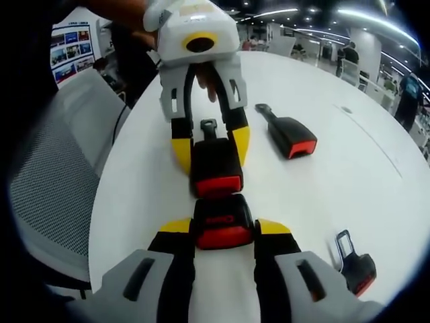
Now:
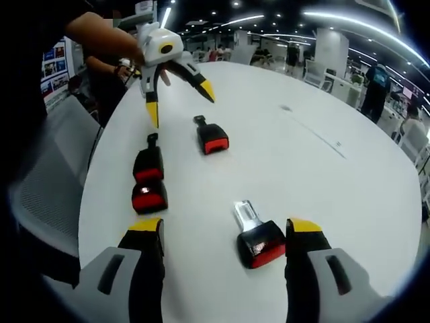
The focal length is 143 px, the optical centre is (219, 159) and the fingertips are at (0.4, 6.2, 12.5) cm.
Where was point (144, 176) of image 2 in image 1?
[219, 186]
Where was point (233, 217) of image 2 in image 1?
[326, 246]
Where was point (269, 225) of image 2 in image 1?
[366, 260]
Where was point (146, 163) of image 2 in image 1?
[212, 165]
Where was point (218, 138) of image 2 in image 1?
[307, 140]
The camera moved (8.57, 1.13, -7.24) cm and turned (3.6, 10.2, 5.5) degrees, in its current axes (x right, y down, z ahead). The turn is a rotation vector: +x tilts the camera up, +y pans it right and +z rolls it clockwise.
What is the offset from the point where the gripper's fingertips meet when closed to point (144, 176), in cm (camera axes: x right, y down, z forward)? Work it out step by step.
Match in image 1: (219, 186)
Lens distortion: too large to triangulate
Depth by eye ≈ 20.0 cm
Right of the camera ≈ -11.7 cm
Down from the camera ≈ 2.7 cm
From the fingertips = (right, down, depth) - fingertips = (-11.7, 2.7, 20.0) - (0.4, 6.2, 12.5) = (-12.1, -3.5, 7.5) cm
Between the fingers? no
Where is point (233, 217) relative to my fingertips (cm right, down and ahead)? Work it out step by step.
Match in image 1: (326, 246)
Lens distortion: too large to triangulate
Depth by eye ≈ 17.7 cm
Right of the camera ≈ 1.9 cm
Down from the camera ≈ 7.7 cm
From the fingertips = (right, down, depth) - fingertips = (1.9, 7.7, 17.7) - (0.4, 6.2, 12.5) = (1.5, 1.5, 5.2) cm
Between the fingers? no
